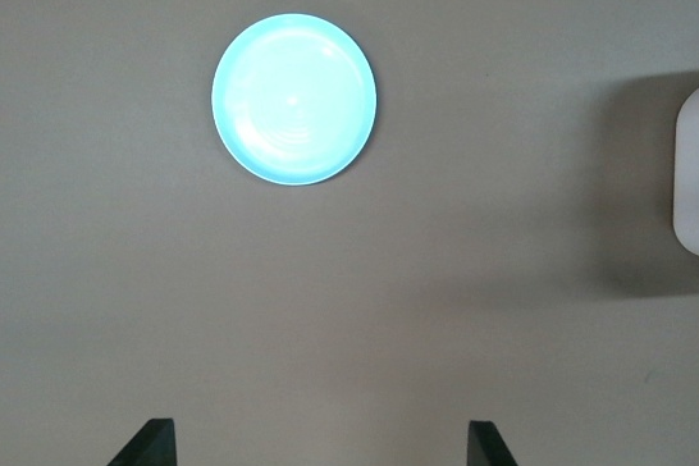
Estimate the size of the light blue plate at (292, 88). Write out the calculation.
Actual size ~ 18.6 cm
Edge pixels: (293, 14), (293, 184)
Size in pixels = 184 - 14 = 170 px
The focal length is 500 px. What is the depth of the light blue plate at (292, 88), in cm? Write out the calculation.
Depth = focal length * actual size / size in pixels = 500 * 18.6 / 170 = 54.7 cm
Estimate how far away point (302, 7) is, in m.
0.55
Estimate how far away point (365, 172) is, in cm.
58.4
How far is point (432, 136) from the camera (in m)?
0.57
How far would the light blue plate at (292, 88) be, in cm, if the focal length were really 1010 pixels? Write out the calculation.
Depth = focal length * actual size / size in pixels = 1010 * 18.6 / 170 = 110.5 cm
